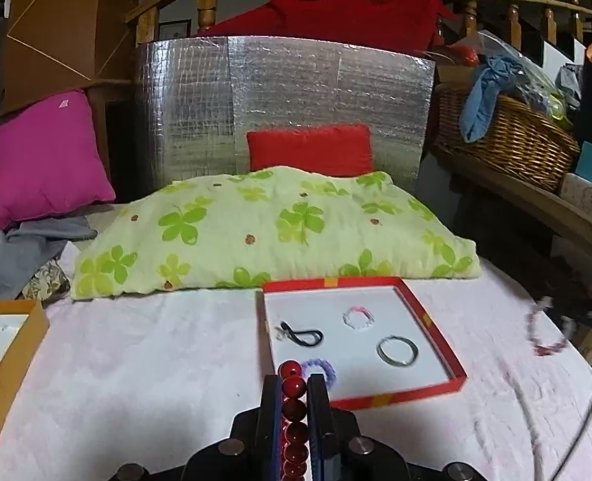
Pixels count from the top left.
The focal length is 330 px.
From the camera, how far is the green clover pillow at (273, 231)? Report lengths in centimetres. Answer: Approx. 61.4 cm.
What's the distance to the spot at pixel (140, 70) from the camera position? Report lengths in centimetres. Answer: Approx. 92.7 cm.
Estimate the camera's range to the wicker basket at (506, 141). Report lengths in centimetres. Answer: Approx. 72.3 cm.
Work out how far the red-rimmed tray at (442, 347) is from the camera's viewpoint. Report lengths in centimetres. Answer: Approx. 45.1 cm.
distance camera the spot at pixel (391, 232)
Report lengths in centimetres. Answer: Approx. 64.8 cm.
